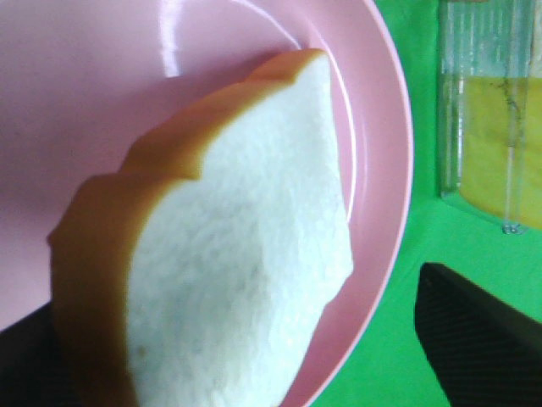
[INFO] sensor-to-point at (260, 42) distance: 16.1 centimetres
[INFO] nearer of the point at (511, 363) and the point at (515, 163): The point at (511, 363)
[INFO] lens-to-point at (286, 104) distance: 12.6 centimetres
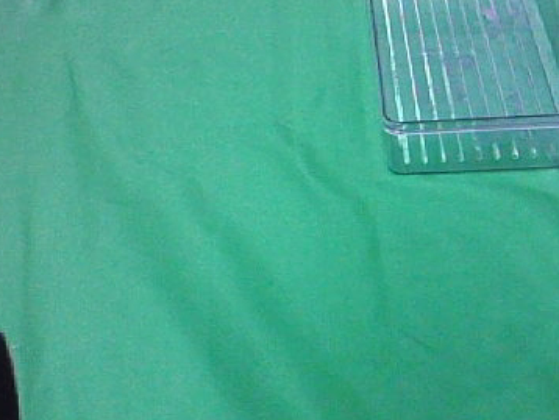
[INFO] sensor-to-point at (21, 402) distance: 38.7 centimetres
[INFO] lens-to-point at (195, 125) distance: 49.0 centimetres
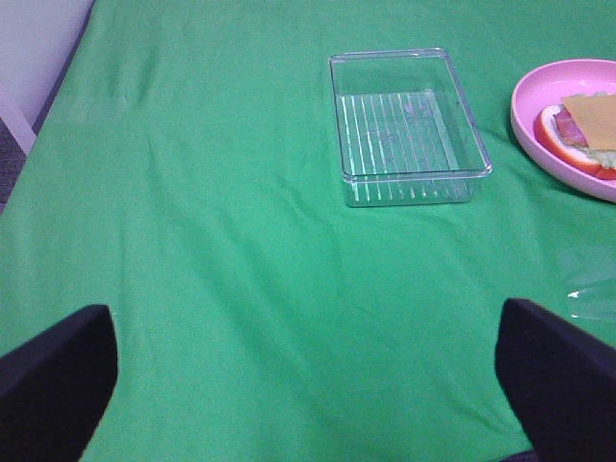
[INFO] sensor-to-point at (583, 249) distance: 42.2 centimetres
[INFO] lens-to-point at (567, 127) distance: 47.6 centimetres
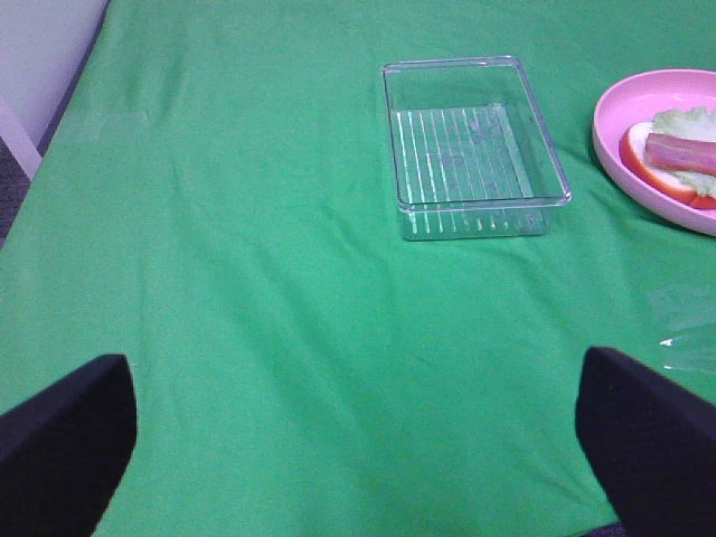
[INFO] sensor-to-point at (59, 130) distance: 55.8 centimetres
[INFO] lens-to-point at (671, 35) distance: 64.1 centimetres
